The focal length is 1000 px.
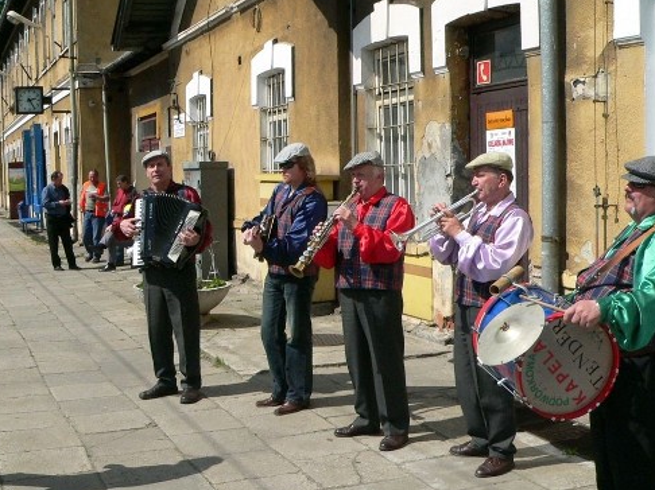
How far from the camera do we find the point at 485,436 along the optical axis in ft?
19.1

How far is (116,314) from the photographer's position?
12.0 m

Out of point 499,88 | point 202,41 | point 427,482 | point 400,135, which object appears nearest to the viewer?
point 427,482

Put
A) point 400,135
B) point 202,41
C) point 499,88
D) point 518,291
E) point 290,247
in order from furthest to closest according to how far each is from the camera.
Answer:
point 202,41 > point 400,135 > point 499,88 > point 290,247 > point 518,291

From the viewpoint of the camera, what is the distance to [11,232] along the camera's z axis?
99.2 ft

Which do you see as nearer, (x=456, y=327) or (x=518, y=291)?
(x=518, y=291)

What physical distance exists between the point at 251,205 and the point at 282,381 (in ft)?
22.4

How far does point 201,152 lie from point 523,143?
9.46 metres

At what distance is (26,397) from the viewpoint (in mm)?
7801

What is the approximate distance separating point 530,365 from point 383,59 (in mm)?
6671

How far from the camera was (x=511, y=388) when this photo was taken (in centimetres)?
450

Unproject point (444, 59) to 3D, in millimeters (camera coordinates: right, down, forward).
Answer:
(1039, -1651, 9005)

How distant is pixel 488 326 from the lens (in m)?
4.46

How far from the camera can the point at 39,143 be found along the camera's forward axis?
3217 cm

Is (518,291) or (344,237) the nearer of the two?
(518,291)

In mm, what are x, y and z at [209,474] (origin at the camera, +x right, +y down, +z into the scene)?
(-676, 1317, 5722)

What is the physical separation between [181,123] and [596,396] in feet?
46.6

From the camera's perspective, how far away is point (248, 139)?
46.3 feet

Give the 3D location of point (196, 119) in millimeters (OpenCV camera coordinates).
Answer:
(-2208, -2116, 16905)

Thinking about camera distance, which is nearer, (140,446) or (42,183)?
(140,446)

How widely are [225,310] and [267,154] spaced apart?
2846mm

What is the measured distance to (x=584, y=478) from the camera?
213 inches

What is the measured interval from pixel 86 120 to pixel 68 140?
2.64 meters
